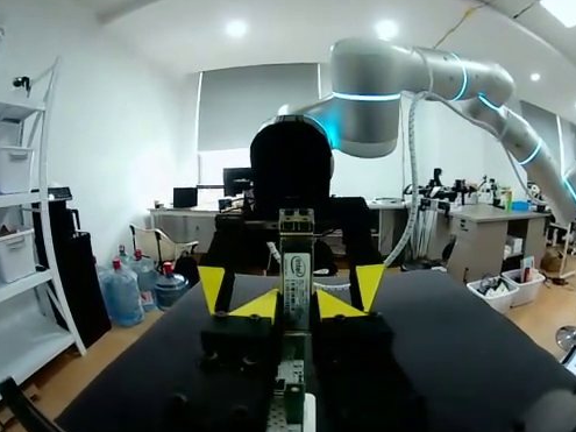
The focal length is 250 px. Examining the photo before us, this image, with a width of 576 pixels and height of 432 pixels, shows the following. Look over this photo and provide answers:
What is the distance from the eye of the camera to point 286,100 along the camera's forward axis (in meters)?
2.820

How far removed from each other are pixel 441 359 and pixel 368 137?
0.352m

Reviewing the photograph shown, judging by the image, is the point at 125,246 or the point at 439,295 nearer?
the point at 439,295

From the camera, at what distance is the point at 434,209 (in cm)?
200.0

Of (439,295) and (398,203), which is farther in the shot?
(398,203)

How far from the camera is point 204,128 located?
9.840 feet

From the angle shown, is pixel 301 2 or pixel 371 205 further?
pixel 371 205

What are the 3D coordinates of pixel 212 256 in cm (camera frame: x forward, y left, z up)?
(17.2, 5.5, -3.0)

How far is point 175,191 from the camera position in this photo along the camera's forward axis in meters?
2.576

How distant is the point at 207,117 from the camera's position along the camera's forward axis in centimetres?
297.2

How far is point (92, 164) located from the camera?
1.600 meters

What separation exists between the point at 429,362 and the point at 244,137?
303.9 cm

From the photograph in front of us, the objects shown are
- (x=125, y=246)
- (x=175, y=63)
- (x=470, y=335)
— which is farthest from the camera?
(x=175, y=63)

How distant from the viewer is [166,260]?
74.10 inches

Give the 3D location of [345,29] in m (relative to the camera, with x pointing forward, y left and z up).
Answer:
(1.889, -0.563, 1.865)

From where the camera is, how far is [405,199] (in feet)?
8.336

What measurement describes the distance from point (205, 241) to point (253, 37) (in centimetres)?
257.9

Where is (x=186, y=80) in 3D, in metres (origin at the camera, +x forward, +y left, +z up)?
(2.929, 1.489, 1.919)

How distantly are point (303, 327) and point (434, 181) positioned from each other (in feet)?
7.809

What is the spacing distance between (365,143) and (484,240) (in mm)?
1855

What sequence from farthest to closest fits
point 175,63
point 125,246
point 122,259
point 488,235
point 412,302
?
point 175,63 → point 125,246 → point 122,259 → point 488,235 → point 412,302

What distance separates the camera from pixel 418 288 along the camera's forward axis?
20.51 inches

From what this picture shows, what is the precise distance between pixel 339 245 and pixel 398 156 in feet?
4.296
